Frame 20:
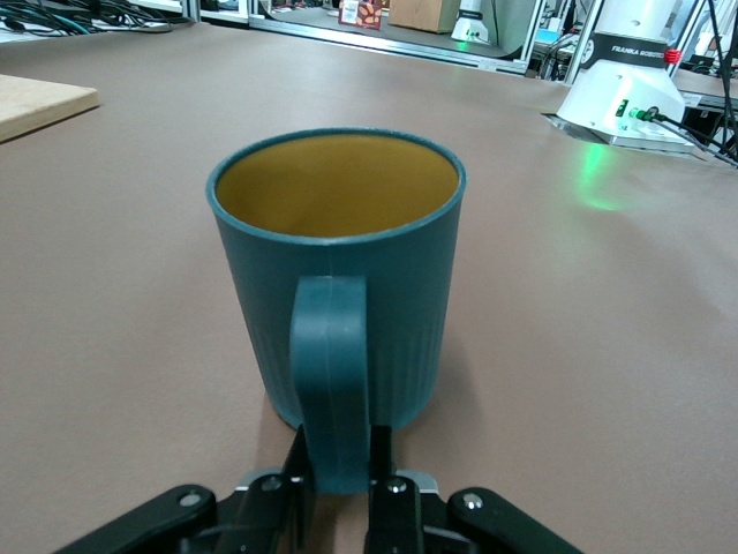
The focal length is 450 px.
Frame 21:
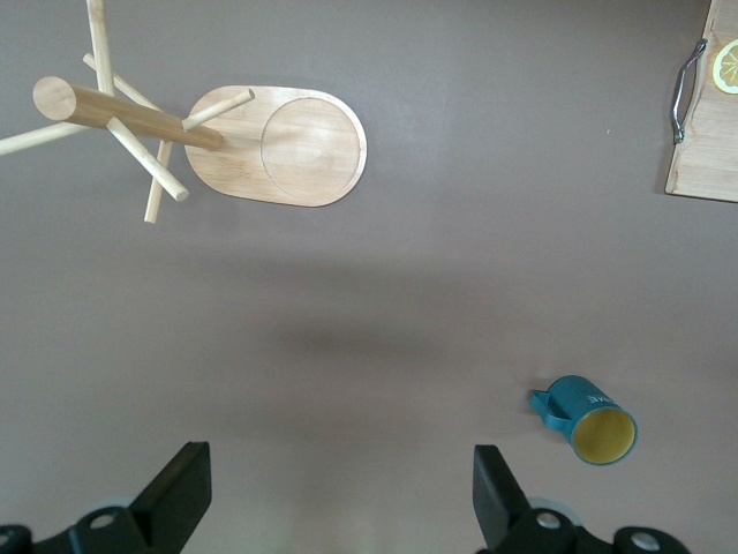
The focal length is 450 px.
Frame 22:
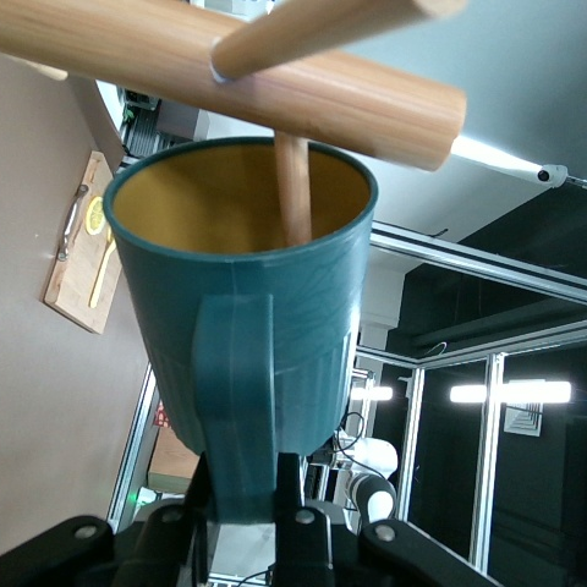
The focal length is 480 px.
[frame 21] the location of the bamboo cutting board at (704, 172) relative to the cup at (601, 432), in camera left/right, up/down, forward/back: 0.11 m right, 0.32 m up and 0.02 m back
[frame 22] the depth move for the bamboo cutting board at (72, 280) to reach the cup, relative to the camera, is closer
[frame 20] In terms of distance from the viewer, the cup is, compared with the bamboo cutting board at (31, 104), closer.
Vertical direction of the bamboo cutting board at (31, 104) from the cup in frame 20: up
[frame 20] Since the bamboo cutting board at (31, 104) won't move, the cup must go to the left in the image to meet it.
